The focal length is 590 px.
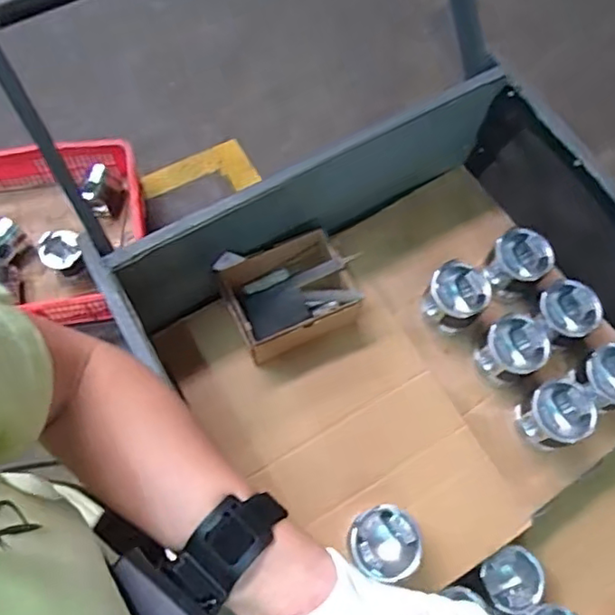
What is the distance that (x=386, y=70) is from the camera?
1.870m

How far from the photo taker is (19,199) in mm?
1511

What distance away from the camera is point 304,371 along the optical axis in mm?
998

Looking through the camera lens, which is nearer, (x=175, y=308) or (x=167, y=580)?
(x=167, y=580)

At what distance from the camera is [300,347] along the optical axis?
3.305 ft

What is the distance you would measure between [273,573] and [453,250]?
0.886 metres

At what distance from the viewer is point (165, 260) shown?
33.44 inches

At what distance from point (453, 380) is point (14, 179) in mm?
1206

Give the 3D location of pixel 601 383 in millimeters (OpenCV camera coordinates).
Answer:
(478, 124, 956)

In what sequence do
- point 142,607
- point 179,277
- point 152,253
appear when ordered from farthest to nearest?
1. point 179,277
2. point 152,253
3. point 142,607

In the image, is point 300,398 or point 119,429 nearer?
point 119,429

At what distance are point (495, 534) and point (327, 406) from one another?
0.323 metres

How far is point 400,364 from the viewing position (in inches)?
39.77

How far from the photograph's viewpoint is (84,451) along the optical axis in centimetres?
34.2

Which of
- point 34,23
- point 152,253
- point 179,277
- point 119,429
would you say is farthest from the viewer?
point 34,23

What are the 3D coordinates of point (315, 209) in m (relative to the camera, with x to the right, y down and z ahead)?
(0.013, -0.171, 1.023)

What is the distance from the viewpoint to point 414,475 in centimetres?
93.6

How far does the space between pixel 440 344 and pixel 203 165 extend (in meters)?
0.910

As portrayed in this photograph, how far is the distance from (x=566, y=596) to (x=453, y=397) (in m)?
0.385

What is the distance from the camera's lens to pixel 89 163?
1500mm

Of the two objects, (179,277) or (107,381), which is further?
(179,277)

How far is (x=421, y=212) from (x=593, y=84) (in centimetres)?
131.8

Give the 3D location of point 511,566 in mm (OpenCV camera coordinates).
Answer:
(323, 411, 933)
